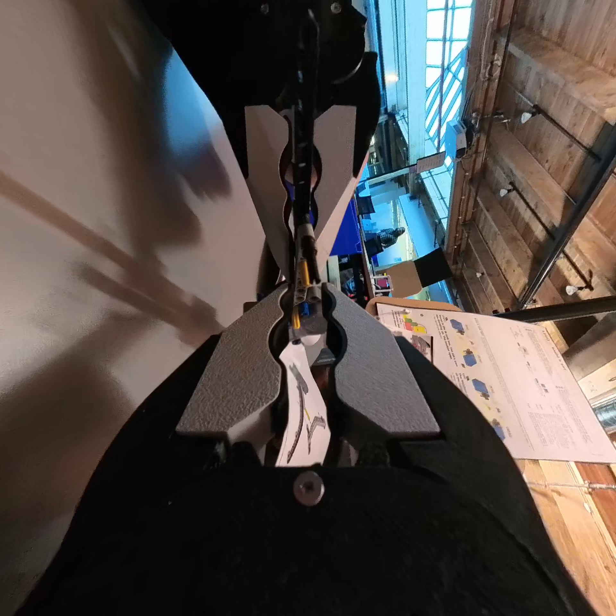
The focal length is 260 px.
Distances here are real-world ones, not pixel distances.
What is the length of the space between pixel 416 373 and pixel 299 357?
0.255 meters

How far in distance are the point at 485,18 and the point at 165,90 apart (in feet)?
19.603

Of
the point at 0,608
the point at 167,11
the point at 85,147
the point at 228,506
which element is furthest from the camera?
the point at 167,11

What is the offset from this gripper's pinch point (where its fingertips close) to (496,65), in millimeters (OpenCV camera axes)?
(2979, -3811, 3932)

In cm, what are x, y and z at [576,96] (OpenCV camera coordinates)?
(286.2, -225.7, 275.7)

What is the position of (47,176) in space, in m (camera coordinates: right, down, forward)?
(-0.110, -0.056, 0.109)

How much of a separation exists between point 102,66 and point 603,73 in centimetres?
466.2

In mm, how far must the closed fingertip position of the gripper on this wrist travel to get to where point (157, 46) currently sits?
218

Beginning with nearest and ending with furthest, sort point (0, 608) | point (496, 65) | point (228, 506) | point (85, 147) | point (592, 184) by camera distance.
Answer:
point (228, 506)
point (0, 608)
point (85, 147)
point (592, 184)
point (496, 65)

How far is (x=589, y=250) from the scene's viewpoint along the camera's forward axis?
308.3 cm

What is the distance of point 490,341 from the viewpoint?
1.786 ft

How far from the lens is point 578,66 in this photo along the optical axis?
285.5cm

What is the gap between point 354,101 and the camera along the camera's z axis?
0.482 ft

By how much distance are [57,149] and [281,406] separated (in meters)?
0.149

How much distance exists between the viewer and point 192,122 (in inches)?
8.63

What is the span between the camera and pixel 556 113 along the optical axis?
132.91 inches

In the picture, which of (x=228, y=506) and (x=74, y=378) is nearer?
(x=228, y=506)

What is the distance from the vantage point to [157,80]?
0.188m

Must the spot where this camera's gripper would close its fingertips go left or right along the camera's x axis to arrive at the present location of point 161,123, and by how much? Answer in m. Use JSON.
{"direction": "left", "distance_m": 0.104}

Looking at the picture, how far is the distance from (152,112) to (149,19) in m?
0.076

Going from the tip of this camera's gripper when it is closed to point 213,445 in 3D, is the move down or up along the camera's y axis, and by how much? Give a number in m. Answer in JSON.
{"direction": "down", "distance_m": 0.047}

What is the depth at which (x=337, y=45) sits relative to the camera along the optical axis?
14.4 cm

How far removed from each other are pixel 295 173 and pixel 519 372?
615 millimetres

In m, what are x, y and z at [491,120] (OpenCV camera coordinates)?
(3.294, -3.352, 4.627)

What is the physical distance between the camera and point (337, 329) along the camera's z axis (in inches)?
3.91

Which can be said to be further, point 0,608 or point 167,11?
point 167,11
